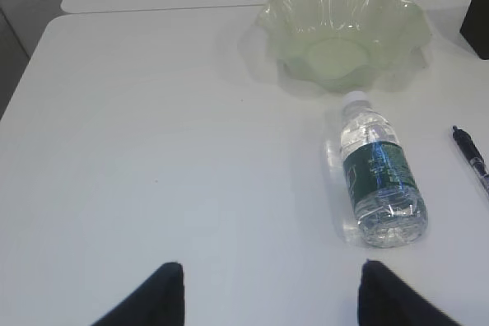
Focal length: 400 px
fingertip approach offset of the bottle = 0.217 metres.
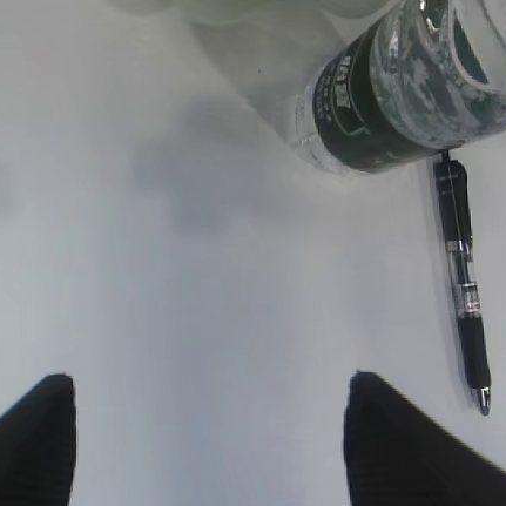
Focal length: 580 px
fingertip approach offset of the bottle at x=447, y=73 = 0.094 metres.
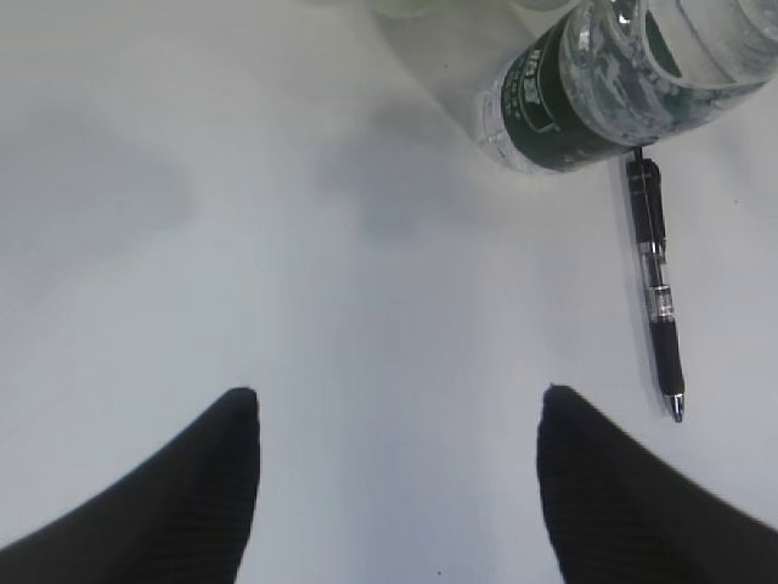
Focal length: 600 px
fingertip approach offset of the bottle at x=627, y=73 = 0.099 metres.
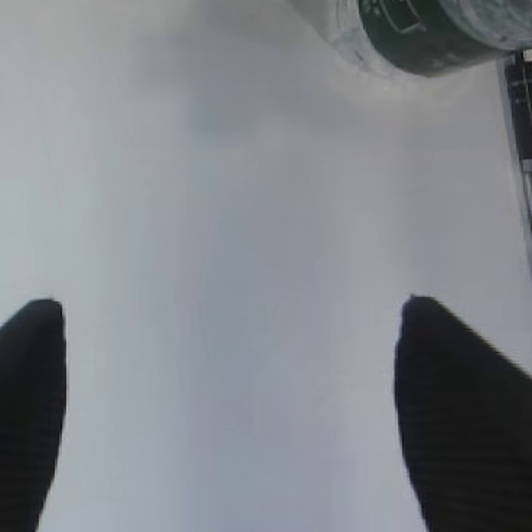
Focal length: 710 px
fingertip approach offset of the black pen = 0.203 metres.
